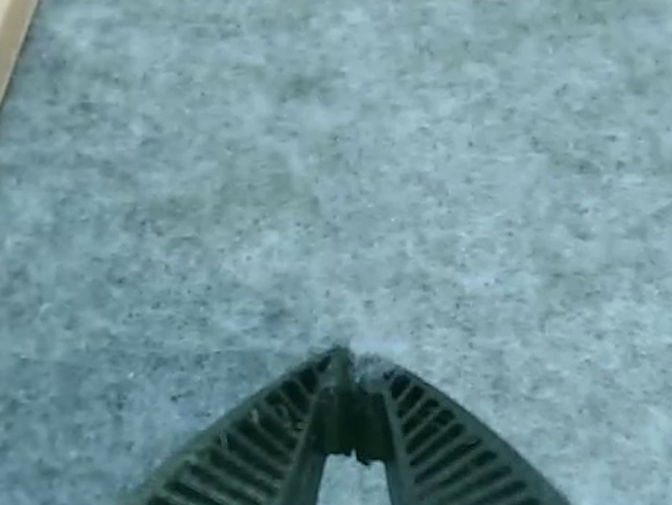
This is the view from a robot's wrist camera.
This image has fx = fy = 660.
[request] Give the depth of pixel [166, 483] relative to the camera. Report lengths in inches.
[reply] approx. 3.7in
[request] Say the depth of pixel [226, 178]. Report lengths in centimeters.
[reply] approx. 16.2cm
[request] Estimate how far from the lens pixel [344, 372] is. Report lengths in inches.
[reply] approx. 4.8in
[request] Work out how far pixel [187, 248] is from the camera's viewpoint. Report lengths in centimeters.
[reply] approx. 15.8cm
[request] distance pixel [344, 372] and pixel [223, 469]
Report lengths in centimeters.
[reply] approx. 3.2cm
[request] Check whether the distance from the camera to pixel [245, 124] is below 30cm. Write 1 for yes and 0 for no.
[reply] 1
